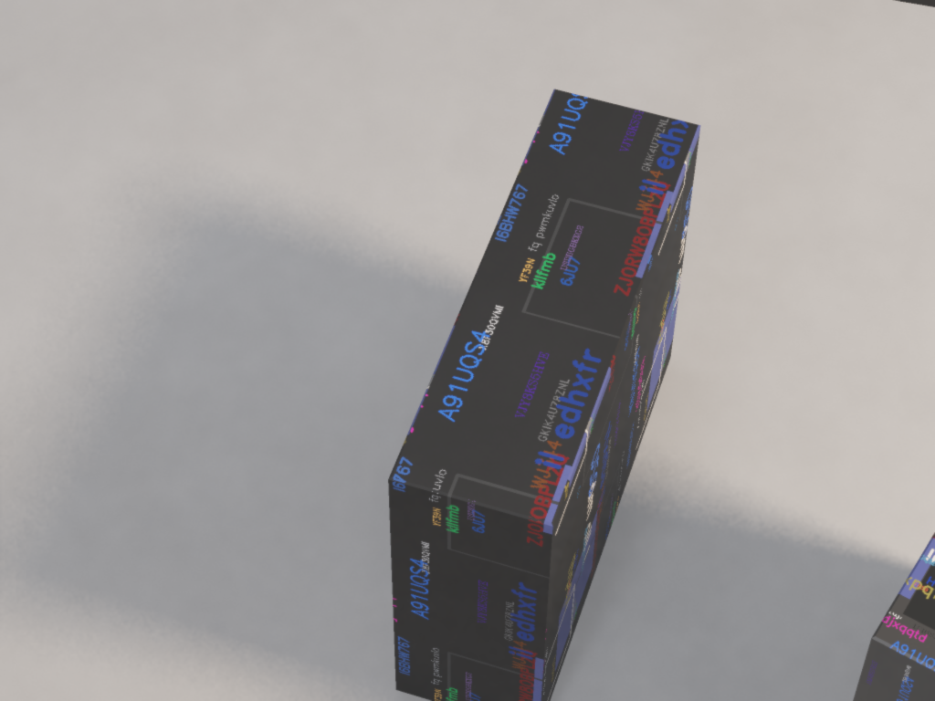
Depth check: which is nearer the camera, pixel (609, 381) or pixel (396, 433)?
1: pixel (609, 381)
2: pixel (396, 433)
Answer: 1
Depth check: which is nearer the camera, pixel (830, 413) or the box at (539, 405)?
1: the box at (539, 405)
2: pixel (830, 413)
Answer: 1
Depth check: which is nearer the camera, pixel (41, 380) or pixel (481, 494)?
1: pixel (41, 380)
2: pixel (481, 494)
Answer: 2
What's the range from the camera to pixel (479, 631)?
1: 1.423 m
2: 0.541 m
3: 2.307 m
4: 0.877 m
Answer: 4
i need the depth for pixel (919, 471)
1: 1.003 m
2: 0.619 m
Answer: 1
